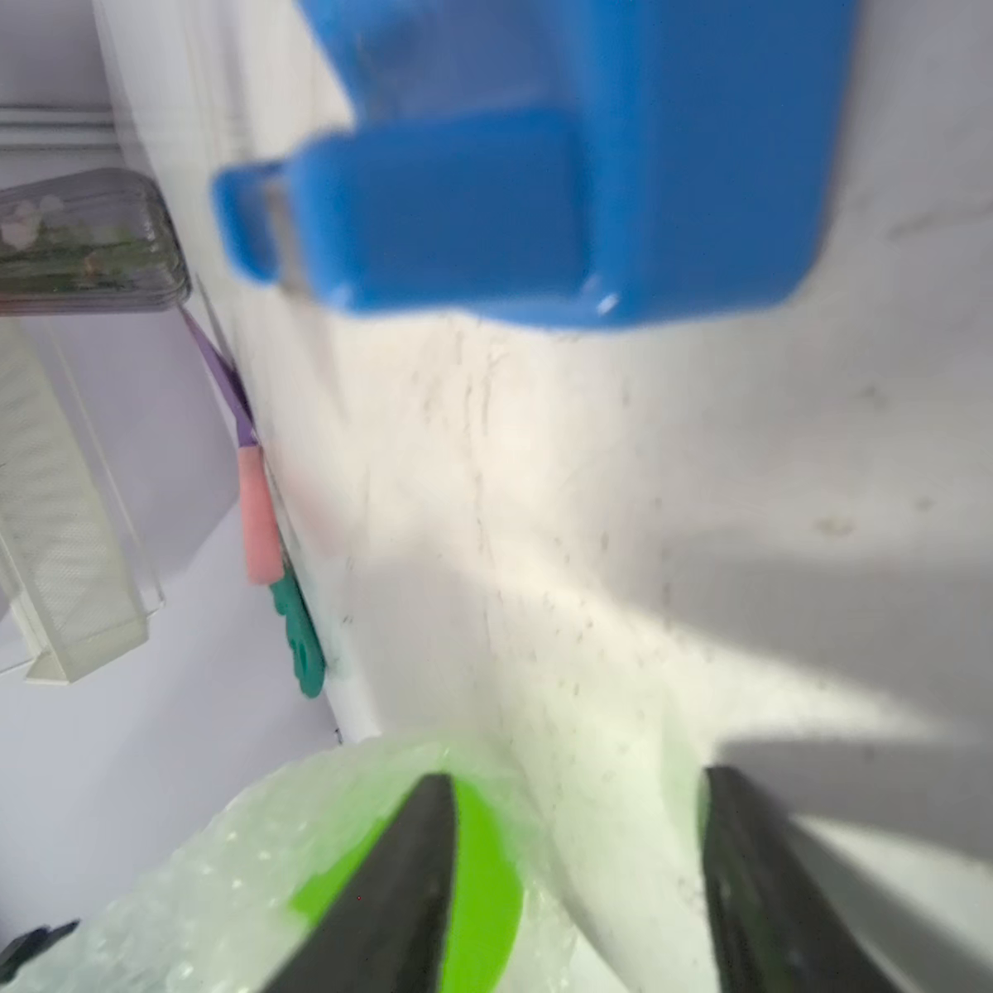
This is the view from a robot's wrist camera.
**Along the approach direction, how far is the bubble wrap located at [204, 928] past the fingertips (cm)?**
1.0 cm

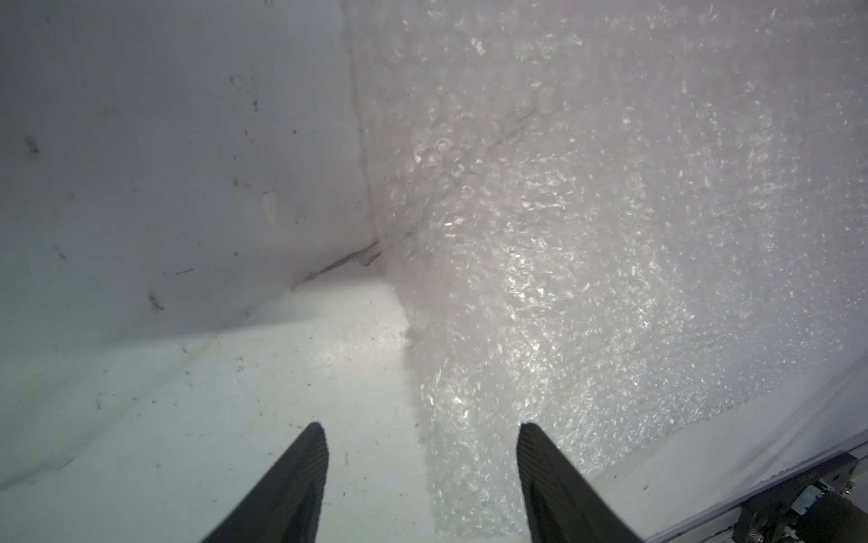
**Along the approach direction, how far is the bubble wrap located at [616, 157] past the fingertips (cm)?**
9.5 cm

